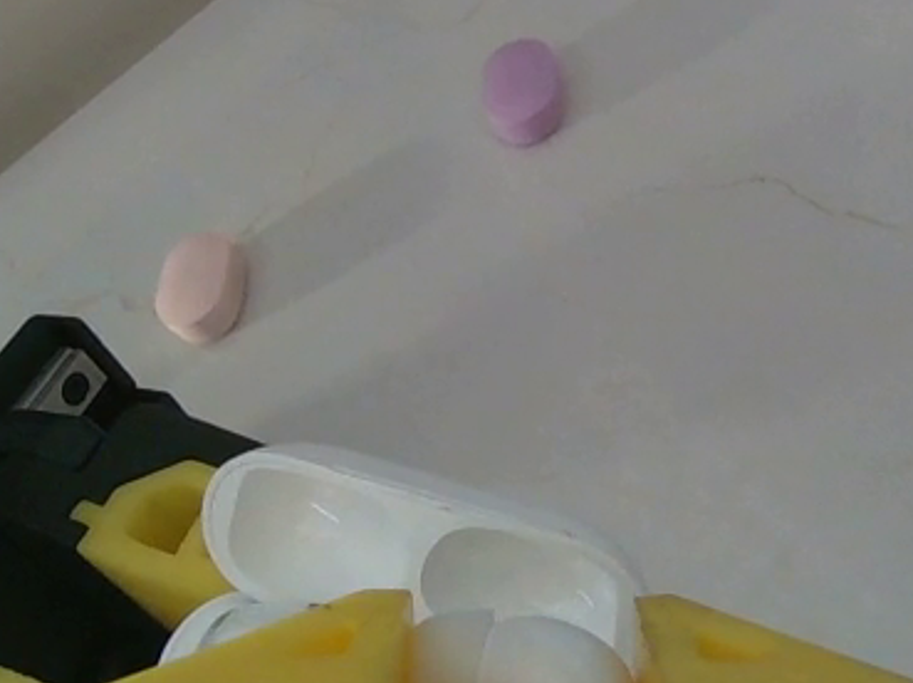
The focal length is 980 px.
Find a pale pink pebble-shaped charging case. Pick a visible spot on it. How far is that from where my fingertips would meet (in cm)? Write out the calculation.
Where the fingertips would meet: at (526, 639), depth ≈ 9.4 cm
Pale pink pebble-shaped charging case: at (201, 290), depth ≈ 50.2 cm
Ahead = object depth − fingertip depth = 50.2 − 9.4 = 40.8 cm
Right of the fingertips ≈ -16.2 cm
Down from the fingertips ≈ -3.4 cm
Straight-line distance = √(ahead² + right² + down²) = √(40.8² + (-16.2)² + (-3.4)²) = 44.0 cm
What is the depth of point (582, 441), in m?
0.42
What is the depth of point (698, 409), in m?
0.42
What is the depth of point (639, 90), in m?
0.52
